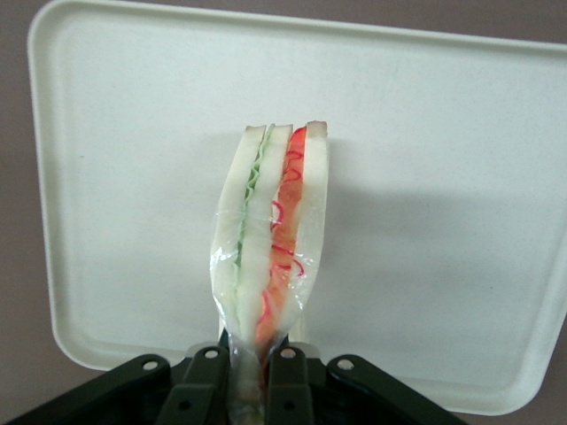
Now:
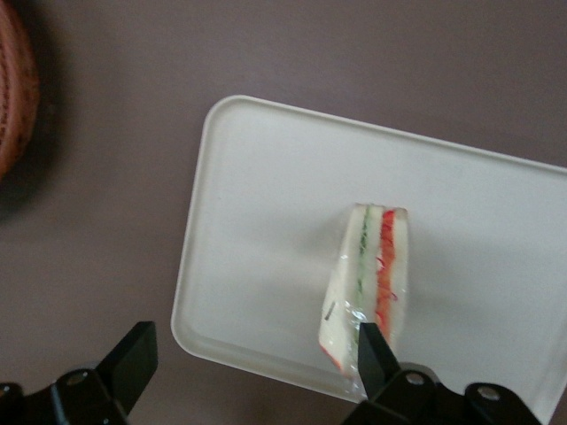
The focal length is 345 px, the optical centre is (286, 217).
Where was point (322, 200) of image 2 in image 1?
[218, 139]
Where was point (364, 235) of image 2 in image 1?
[255, 169]
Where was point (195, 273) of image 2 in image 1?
[72, 263]
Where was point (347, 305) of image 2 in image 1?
[229, 279]
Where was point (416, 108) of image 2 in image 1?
out of view
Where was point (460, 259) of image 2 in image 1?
[411, 194]
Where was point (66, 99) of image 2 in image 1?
out of view
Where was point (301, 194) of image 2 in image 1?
[188, 134]
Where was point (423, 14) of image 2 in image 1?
out of view
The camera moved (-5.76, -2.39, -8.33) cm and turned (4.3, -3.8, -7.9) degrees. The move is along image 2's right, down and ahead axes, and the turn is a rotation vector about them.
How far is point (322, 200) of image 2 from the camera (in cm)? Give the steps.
Match in image 1: (218, 139)
Lens distortion: small
Corrected for the turn = (218, 139) rotated by (-4.3, 3.8, 7.9) degrees = (252, 160)
Disparity in x = 252 - 322 = -70 px
Pixels from centre = 252 - 286 = -34 px
Depth = (focal length * move right - pixels from centre * move ahead) / disparity = (345 * (-5.76) - (-34) * (-8.33)) / (-70) = (-1987.2 - 283.22) / (-70) = -2270.42 / (-70) = 32.4 cm
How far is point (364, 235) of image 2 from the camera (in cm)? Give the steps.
Match in image 1: (255, 169)
Lens distortion: small
Corrected for the turn = (255, 169) rotated by (-4.3, 3.8, 7.9) degrees = (283, 193)
Disparity in x = 283 - 364 = -81 px
Pixels from centre = 283 - 286 = -3 px
Depth = (focal length * move right - pixels from centre * move ahead) / disparity = (345 * (-5.76) - (-3) * (-8.33)) / (-81) = (-1987.2 - 24.99) / (-81) = -2012.19 / (-81) = 24.8 cm
